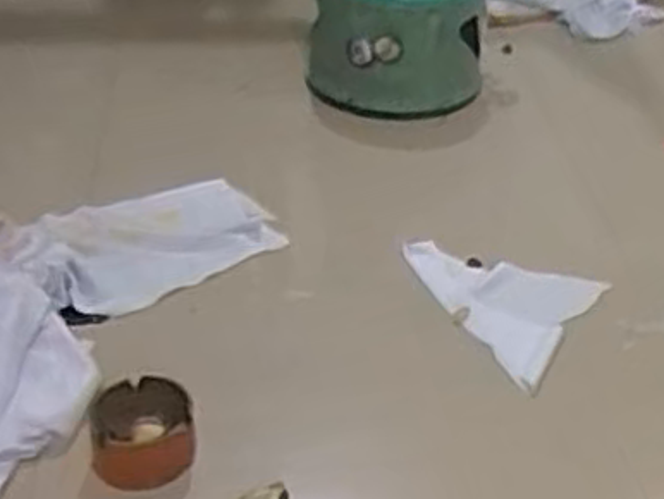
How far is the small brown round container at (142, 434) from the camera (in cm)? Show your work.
Opposite edges: (145, 374), (145, 494)
Real span ≈ 9.8 cm
Apparent span = 494 - 374 = 120 px
Focal length ≈ 1050 px
Distance from the camera = focal length × real span / apparent span = 1050 × 9.8 / 120 = 85.8 cm
